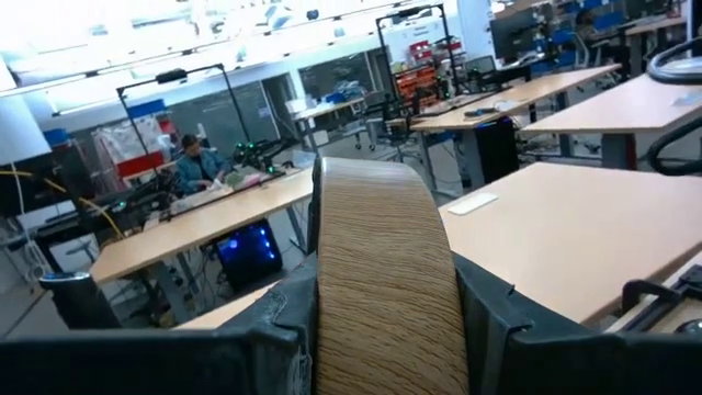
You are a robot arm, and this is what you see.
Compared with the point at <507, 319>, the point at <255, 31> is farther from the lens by 4.92 m.
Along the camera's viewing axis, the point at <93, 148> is 4.87 m out.
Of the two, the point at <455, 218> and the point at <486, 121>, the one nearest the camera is the point at <455, 218>.
